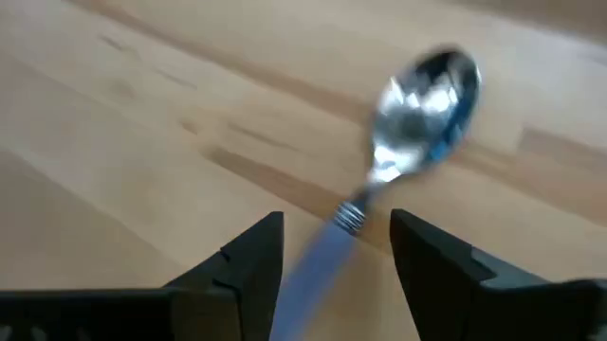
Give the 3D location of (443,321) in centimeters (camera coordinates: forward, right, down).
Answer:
(7.1, 3.1, 3.5)

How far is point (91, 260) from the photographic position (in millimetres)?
137

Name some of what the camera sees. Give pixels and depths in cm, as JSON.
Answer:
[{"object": "handle", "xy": [332, 241], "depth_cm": 12.0}, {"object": "purple-handled silver spoon", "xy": [417, 105], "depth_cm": 12.2}]

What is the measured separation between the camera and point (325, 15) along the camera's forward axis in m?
0.150

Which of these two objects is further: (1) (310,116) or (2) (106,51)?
(2) (106,51)

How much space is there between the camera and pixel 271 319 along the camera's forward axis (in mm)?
86

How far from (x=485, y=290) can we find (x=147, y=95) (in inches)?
6.41

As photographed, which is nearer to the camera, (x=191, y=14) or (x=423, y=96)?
(x=423, y=96)

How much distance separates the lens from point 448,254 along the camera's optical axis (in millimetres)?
71

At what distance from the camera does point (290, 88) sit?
143mm

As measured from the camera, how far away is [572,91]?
122 mm

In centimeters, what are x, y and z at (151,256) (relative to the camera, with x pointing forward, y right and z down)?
(13.3, -6.9, 3.7)

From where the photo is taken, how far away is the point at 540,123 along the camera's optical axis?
12.1 cm

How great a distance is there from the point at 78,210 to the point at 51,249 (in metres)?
0.021

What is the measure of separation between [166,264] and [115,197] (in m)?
0.043

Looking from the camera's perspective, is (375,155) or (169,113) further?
(169,113)

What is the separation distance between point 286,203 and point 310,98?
49 mm

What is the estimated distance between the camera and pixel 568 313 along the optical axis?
0.041 metres
